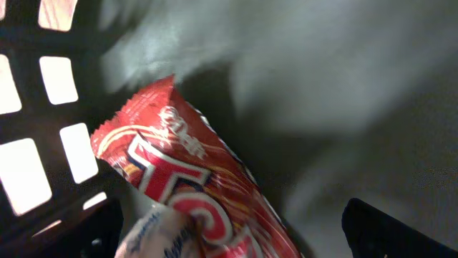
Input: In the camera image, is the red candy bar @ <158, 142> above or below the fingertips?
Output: In the camera image, the red candy bar @ <158, 142> is above the fingertips.
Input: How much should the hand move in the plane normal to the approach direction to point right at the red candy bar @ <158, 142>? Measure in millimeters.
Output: Go 27 mm left and 28 mm up.
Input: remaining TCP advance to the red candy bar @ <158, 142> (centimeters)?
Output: Roughly 0.7 cm.
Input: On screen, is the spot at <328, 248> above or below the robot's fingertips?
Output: The spot at <328, 248> appears below the robot's fingertips in the frame.
